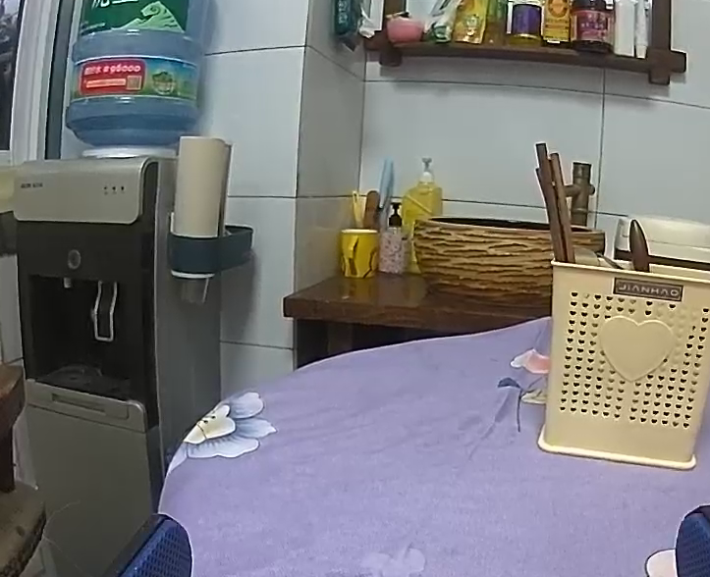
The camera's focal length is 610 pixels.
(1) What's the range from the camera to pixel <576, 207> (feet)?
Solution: 4.2
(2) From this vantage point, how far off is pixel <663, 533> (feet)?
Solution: 1.1
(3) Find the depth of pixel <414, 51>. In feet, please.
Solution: 4.5
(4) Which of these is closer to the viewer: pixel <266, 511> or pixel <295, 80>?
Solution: pixel <266, 511>
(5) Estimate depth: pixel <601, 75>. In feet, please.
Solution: 4.3
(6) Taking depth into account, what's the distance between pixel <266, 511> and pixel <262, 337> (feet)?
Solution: 2.8
